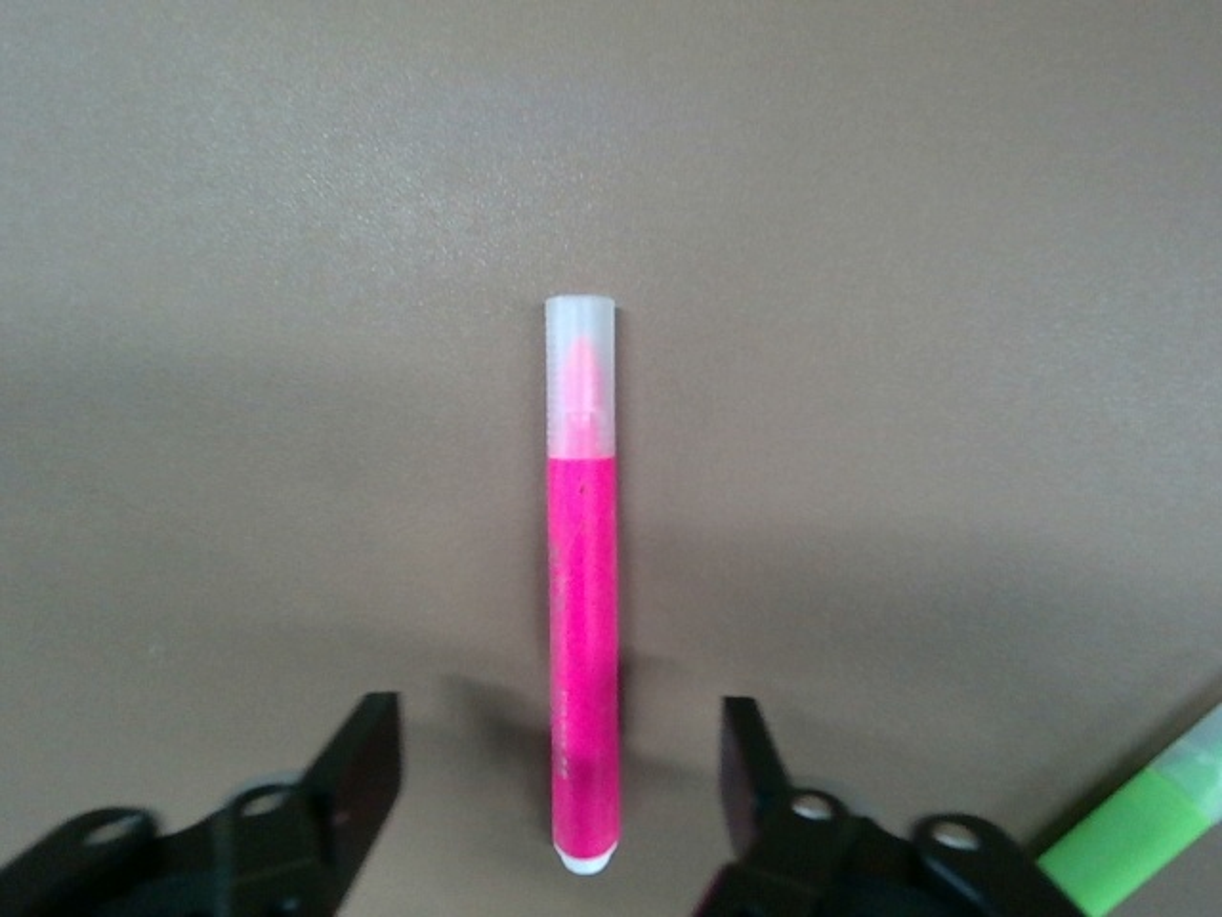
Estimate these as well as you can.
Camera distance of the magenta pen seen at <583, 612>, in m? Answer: 0.166 m.
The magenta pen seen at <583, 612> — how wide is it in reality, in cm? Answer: 1.6 cm.
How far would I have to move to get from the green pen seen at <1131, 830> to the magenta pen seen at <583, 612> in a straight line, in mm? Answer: 132 mm.
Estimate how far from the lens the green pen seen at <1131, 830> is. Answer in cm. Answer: 16.4 cm.
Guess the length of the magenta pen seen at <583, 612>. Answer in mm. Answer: 131 mm.
